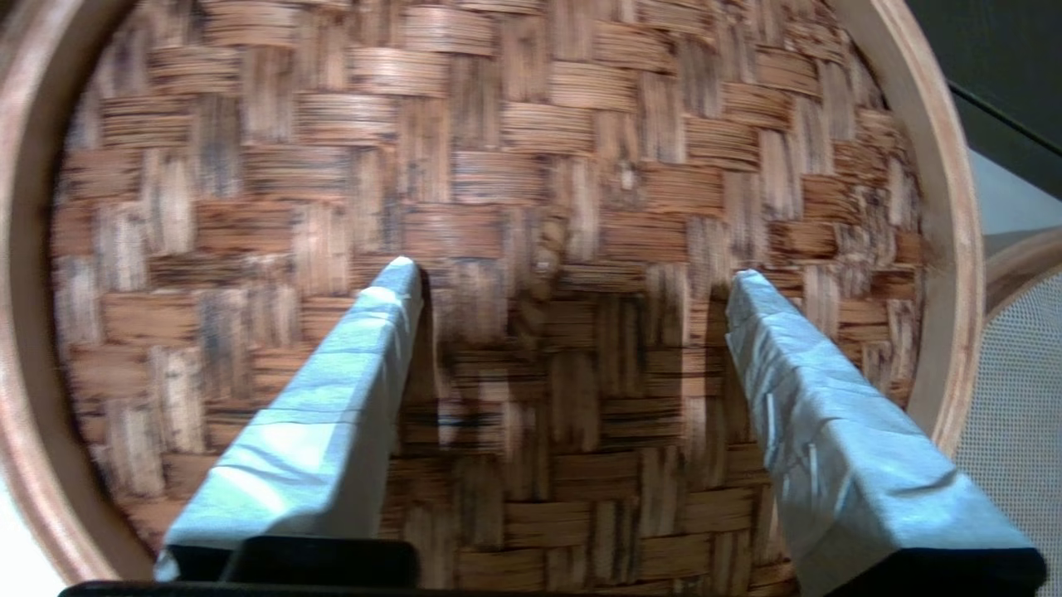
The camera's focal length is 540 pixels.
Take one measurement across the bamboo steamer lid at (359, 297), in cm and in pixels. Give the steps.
True span ≈ 25.3 cm
Edges: (55, 297), (923, 297)
Span in the image = 923 − 55 = 868 px
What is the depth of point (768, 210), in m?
0.158
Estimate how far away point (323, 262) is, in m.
0.140
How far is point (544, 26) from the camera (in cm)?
14.6
